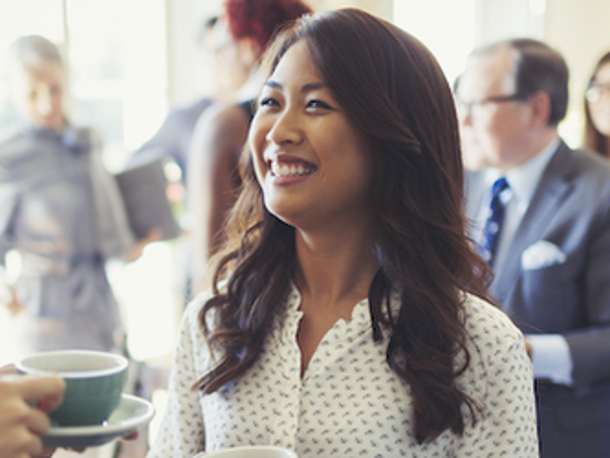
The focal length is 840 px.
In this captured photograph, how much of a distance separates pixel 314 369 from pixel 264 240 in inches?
10.1

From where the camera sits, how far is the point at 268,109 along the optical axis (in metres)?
1.26

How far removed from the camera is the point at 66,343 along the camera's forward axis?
280 centimetres

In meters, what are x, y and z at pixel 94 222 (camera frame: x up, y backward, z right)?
(0.02, -2.87, -0.73)

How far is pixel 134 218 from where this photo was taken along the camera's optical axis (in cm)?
301

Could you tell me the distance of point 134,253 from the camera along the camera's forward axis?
9.71 feet

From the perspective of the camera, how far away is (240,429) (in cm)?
116

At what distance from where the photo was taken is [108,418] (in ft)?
3.08

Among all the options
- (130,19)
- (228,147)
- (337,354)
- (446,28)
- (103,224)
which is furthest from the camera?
(446,28)

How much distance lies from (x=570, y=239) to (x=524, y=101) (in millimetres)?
413

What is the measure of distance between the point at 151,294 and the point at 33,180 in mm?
1938

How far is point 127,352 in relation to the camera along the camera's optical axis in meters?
2.73

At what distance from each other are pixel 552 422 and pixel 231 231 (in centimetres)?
96

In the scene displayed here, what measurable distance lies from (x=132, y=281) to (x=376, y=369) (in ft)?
11.8

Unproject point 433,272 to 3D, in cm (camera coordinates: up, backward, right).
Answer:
(-6, -122, 18)

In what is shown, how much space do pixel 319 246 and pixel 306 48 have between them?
29 centimetres

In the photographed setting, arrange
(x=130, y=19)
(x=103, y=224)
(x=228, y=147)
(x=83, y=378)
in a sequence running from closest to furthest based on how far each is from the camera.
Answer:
(x=83, y=378)
(x=228, y=147)
(x=103, y=224)
(x=130, y=19)

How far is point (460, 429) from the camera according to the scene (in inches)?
44.6

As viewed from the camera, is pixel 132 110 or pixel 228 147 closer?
pixel 228 147

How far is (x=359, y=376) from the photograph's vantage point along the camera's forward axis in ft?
3.85

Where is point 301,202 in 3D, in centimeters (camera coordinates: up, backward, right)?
(4, -119, -1)

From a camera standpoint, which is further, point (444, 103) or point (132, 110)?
point (132, 110)

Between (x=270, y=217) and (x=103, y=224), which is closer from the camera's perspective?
(x=270, y=217)
